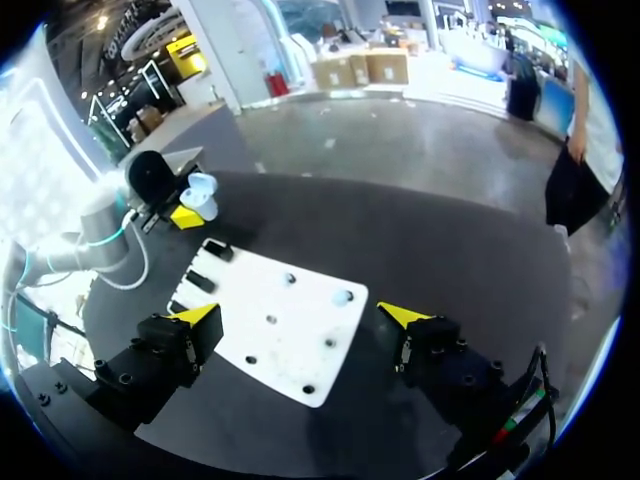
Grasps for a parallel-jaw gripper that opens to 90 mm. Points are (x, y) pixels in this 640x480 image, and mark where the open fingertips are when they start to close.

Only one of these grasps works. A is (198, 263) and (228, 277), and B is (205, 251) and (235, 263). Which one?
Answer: B

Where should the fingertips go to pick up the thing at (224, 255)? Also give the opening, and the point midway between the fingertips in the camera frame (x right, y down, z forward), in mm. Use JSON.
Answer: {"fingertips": [[203, 257], [242, 249]], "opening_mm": 82, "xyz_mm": [-141, 34, 330]}

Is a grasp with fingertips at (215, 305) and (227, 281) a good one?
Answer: No

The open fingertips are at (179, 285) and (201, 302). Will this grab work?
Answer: No

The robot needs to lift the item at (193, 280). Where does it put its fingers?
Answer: [[197, 294], [208, 272]]

